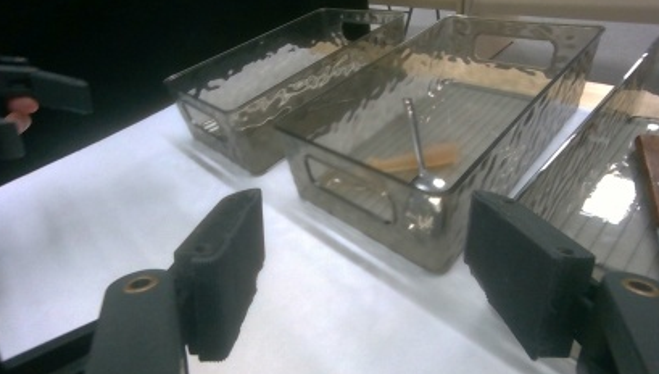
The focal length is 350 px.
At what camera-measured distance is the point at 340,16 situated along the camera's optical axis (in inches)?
19.59

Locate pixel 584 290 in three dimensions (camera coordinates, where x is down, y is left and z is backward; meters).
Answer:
(0.020, -0.048, -0.065)

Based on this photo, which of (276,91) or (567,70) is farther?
(276,91)

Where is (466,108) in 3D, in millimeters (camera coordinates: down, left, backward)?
(-85, -148, -378)

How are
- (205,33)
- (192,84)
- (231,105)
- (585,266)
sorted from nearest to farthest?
(585,266) → (192,84) → (231,105) → (205,33)

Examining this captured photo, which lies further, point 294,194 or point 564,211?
point 294,194

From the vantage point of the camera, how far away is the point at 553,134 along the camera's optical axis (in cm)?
30.9

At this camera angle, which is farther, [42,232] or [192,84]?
[192,84]

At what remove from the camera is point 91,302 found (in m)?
0.274

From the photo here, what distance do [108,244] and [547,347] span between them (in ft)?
1.162

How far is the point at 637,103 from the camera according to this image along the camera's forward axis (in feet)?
1.015

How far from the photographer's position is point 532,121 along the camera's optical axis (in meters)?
0.247

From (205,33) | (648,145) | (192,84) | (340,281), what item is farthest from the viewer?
(205,33)

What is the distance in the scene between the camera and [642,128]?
0.304 meters

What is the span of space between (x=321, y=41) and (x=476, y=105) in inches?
10.60

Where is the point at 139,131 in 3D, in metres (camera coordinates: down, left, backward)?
(-0.077, 0.264, -0.487)

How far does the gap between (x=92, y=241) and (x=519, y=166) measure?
0.381m

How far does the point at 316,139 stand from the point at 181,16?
395 mm

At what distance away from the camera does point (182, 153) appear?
420 millimetres

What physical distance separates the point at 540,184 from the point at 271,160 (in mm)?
245

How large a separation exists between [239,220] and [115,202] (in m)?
0.357

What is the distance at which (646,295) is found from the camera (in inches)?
2.29

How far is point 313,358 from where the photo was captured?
0.209 meters
